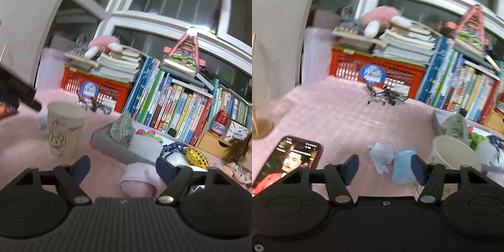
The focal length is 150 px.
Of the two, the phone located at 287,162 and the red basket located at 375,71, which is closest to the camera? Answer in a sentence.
Between the red basket located at 375,71 and the phone located at 287,162, the nearer to the camera turns out to be the phone.
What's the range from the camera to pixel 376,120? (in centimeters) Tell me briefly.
The camera is separated from pixel 376,120 by 36 centimetres.
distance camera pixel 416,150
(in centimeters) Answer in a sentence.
From the viewpoint of this photo, pixel 416,150 is 30 centimetres away.
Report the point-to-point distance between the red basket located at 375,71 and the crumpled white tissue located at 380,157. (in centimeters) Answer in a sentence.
The 3D distance between the red basket located at 375,71 and the crumpled white tissue located at 380,157 comes to 39 centimetres.
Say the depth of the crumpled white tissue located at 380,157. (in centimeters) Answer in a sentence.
The crumpled white tissue located at 380,157 appears at a camera distance of 26 centimetres.
